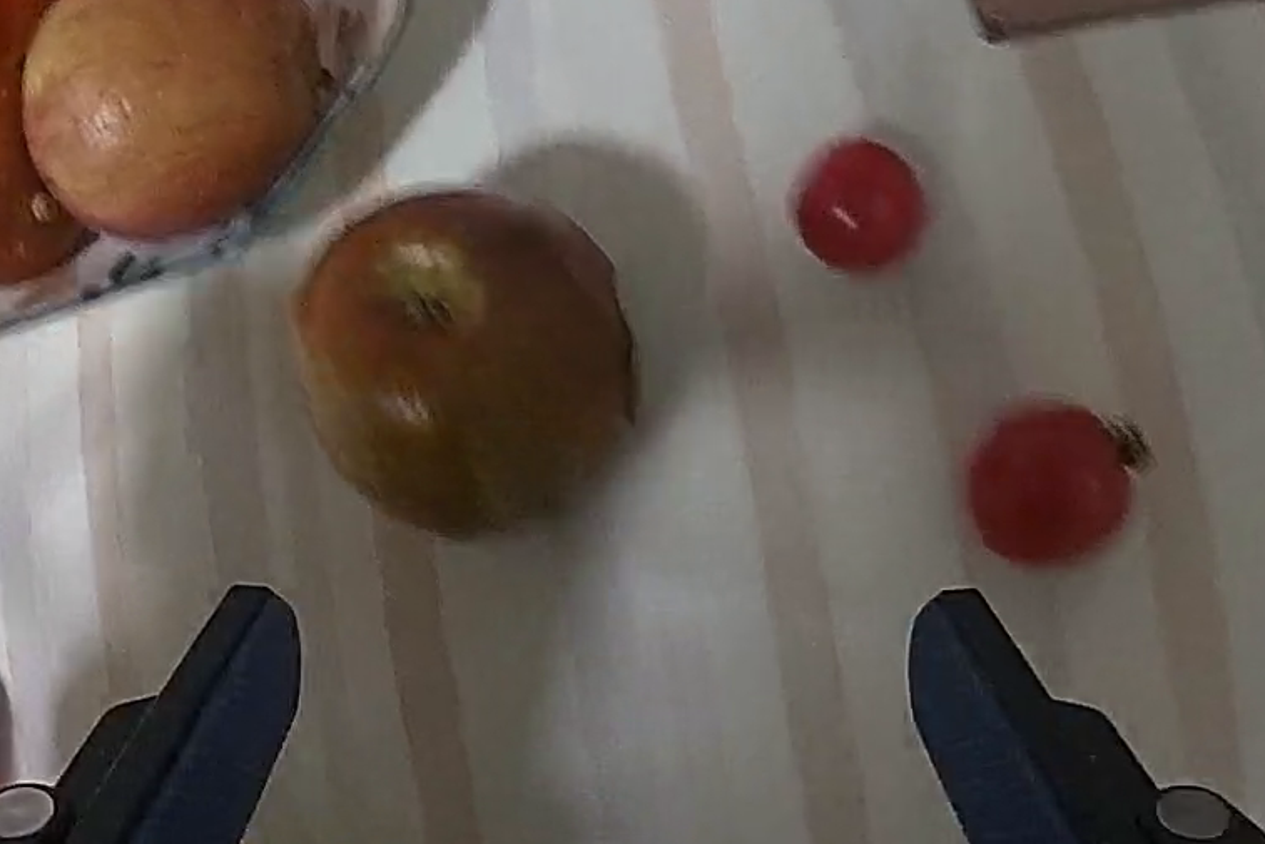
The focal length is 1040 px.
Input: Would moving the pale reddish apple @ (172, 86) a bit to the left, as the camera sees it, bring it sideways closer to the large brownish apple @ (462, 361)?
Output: no
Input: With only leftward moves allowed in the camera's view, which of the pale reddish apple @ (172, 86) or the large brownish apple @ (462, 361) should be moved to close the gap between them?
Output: the large brownish apple
